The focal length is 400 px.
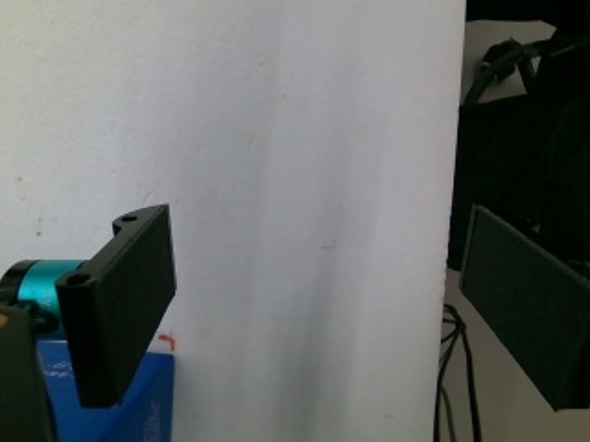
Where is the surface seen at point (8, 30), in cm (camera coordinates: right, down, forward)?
(-15.7, -10.4, 21.2)

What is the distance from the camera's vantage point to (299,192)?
21.1cm

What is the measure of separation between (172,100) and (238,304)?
4.54 inches

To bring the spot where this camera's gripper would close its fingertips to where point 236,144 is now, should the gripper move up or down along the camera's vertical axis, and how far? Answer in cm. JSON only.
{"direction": "up", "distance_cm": 4.8}

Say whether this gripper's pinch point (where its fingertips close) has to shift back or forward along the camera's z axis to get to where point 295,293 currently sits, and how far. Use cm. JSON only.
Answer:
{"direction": "forward", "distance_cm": 10.1}

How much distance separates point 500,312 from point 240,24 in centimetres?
18.5

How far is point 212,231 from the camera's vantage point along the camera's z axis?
8.44 inches

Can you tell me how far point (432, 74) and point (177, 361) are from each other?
204mm

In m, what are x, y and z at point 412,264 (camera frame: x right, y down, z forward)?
(0.061, 0.023, 0.212)

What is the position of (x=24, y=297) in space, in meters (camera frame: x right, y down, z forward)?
(-0.051, 0.015, 0.074)

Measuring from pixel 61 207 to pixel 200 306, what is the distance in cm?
9.5

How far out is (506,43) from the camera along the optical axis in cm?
80.2

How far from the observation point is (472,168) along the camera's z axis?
1.067 ft

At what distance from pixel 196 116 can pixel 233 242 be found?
0.069 m

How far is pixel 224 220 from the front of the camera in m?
0.214

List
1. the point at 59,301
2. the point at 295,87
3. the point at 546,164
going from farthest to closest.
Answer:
the point at 546,164 > the point at 295,87 > the point at 59,301

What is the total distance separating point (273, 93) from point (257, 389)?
160mm

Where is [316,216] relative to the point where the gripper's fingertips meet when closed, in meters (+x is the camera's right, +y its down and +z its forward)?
(0.005, -0.010, 0.098)

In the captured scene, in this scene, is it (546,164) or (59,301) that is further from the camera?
(546,164)

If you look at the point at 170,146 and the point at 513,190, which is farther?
the point at 513,190

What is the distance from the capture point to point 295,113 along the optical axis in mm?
209

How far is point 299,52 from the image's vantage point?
0.207 m

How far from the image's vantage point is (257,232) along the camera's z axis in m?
0.214

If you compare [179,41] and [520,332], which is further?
[179,41]

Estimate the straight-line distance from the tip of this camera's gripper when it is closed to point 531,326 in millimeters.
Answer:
54

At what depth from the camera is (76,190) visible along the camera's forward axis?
0.216 m

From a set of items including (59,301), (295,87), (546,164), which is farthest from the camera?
(546,164)
